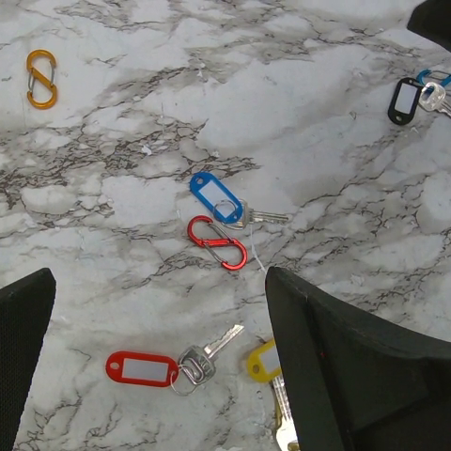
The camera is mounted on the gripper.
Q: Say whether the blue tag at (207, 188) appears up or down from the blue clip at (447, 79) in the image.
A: Down
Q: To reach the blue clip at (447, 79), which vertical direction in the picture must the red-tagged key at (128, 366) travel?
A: Up
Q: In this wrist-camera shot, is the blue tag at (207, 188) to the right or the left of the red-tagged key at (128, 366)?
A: Right
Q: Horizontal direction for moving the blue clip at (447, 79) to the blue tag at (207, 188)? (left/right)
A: Left
